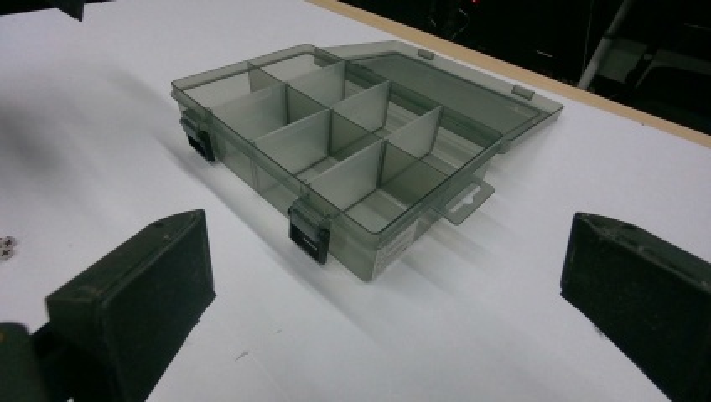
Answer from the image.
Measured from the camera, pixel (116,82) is 33.3 centimeters away.
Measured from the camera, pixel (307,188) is 18.4 centimeters away.
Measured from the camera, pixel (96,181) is 23.7 centimeters away.
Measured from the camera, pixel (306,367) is 16.1 centimeters away.
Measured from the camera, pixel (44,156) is 25.2 centimeters away.
